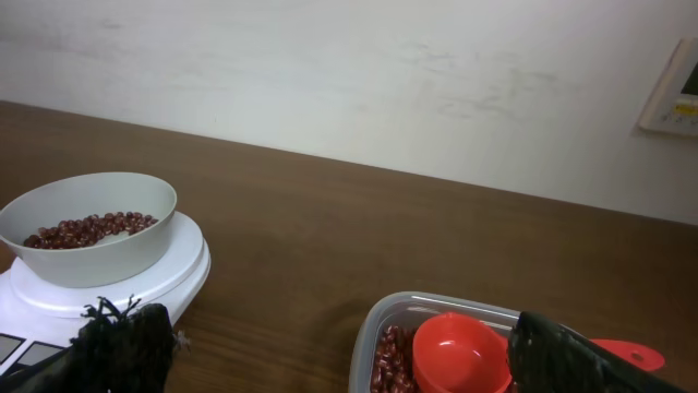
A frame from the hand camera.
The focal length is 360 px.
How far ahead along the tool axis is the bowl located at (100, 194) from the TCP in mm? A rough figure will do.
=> 229 millimeters
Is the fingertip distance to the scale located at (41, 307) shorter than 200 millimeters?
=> no
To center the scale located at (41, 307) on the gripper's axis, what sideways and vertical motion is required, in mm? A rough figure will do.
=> left: 224 millimeters and down: 110 millimeters
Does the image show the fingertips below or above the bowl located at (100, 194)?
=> below
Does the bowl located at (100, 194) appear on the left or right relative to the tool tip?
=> left
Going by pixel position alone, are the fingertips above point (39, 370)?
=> yes
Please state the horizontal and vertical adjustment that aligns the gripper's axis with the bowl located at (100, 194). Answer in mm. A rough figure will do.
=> left: 234 millimeters and down: 66 millimeters
